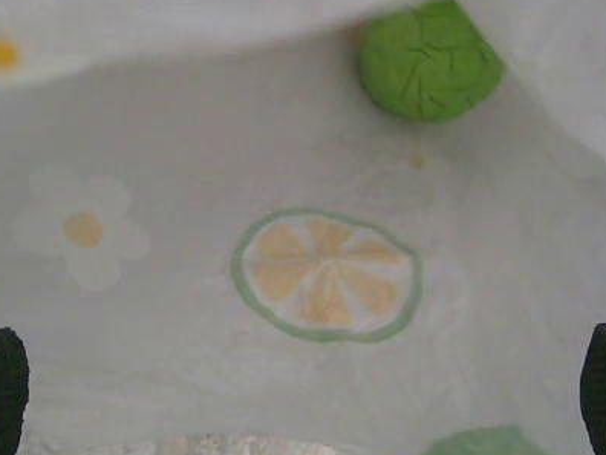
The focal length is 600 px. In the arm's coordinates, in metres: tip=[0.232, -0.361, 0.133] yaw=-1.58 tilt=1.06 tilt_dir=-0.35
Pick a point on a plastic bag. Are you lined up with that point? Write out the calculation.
Plastic bag: pixel (133, 212)
Going straight down, the gripper lands at: (104, 414)
Offset right in the picture ~ 0.001 m
Offset up in the picture ~ 0.070 m
Picture right, in the arm's axes = (cos(yaw), sin(yaw)) = (cos(-1.58), sin(-1.58)) = (-0.009, -1.000)
Picture up, in the arm's axes = (-sin(yaw), cos(yaw)) = (1.000, -0.009)
Move = offset right * picture right + offset up * picture up = 0.001 * (-0.009, -1.000) + 0.070 * (1.000, -0.009) = (0.070, -0.002) m
Target = tip + move = (0.232, -0.361) + (0.070, -0.002) = (0.302, -0.363) m
Length of the move = sqrt(0.070**2 + (-0.002)**2) = 0.070 m
Lined up (within 0.02 m)? 0.070 >= 0.02, so no
